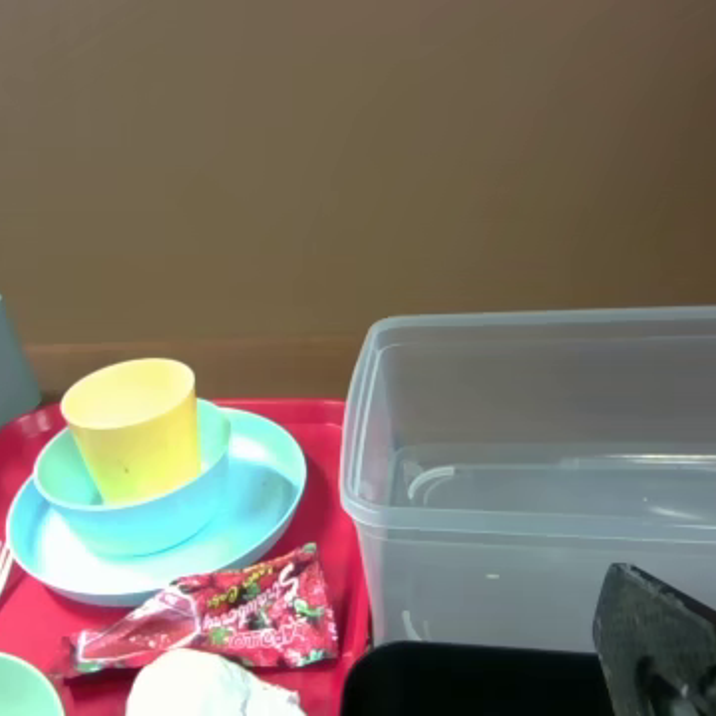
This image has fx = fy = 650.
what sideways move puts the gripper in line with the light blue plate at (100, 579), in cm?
Left: 10.2 cm.
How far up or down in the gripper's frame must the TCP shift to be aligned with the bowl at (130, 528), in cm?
Down: 15.6 cm.
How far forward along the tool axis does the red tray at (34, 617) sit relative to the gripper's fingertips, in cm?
17.9 cm.
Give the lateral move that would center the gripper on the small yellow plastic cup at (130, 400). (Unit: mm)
Left: 87 mm.
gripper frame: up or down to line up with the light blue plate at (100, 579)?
Down.
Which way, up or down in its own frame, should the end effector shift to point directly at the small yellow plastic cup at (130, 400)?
Down.
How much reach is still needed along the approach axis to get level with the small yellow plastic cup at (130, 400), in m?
0.238 m.
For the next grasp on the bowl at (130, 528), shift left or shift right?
Left.
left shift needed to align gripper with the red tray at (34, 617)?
Yep.
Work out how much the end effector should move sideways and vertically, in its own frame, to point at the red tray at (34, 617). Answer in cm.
Left: 13.5 cm and down: 19.6 cm.
